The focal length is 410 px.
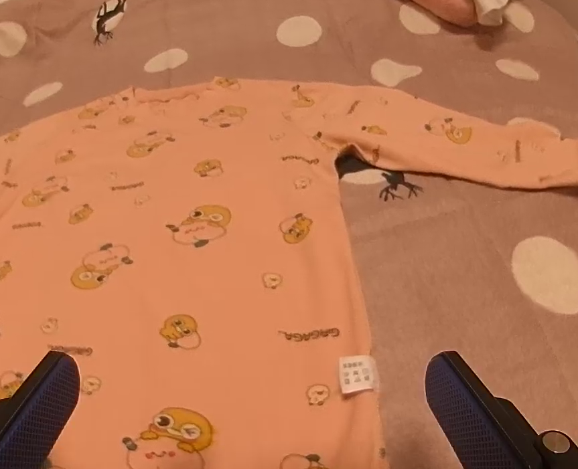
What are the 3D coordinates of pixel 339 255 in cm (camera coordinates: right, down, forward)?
(3.1, 1.3, 25.8)

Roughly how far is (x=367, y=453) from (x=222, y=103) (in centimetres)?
36.3

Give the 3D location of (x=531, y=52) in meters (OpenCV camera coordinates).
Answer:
(0.378, -0.277, 0.514)

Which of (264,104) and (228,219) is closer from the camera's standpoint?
(228,219)

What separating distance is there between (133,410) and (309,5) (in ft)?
1.92

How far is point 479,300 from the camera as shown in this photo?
23.5 cm

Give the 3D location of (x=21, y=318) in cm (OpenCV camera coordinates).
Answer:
(-18.2, 5.8, 23.7)

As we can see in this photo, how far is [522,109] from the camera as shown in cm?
39.9

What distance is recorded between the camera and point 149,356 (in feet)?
0.72

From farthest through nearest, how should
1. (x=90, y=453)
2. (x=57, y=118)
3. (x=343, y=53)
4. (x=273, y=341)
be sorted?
(x=343, y=53), (x=57, y=118), (x=273, y=341), (x=90, y=453)

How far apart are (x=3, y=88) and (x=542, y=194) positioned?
0.74 meters

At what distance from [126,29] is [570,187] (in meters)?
0.63

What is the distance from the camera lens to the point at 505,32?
1.740ft

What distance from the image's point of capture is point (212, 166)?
343mm

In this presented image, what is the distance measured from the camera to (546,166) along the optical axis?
0.32 meters

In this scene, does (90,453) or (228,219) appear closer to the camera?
(90,453)

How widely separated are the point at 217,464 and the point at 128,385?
68mm

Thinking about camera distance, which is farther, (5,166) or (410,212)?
(5,166)

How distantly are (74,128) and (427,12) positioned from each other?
0.53 m

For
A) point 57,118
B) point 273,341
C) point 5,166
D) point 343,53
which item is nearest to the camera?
point 273,341

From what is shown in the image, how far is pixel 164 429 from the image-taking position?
190mm

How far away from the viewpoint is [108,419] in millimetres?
192

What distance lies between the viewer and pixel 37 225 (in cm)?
30.5
